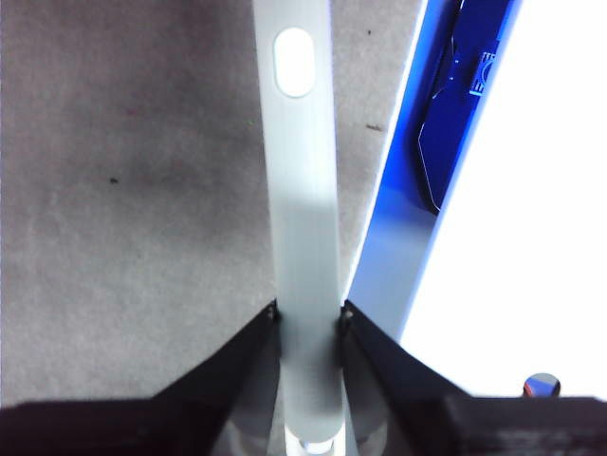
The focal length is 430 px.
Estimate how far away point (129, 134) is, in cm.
25.5
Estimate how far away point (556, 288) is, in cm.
23.5
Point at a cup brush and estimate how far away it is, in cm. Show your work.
Location: (303, 190)
Edge pixels: (271, 229), (338, 225)
Size in the image = sqrt((338 - 271)^2 + (229 - 225)^2) = 67 px
Actual size ≈ 1.8 cm
Distance from the camera = focal length * actual size / size in the image = 430 * 1.8 / 67 = 11.6 cm
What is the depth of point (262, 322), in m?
0.11
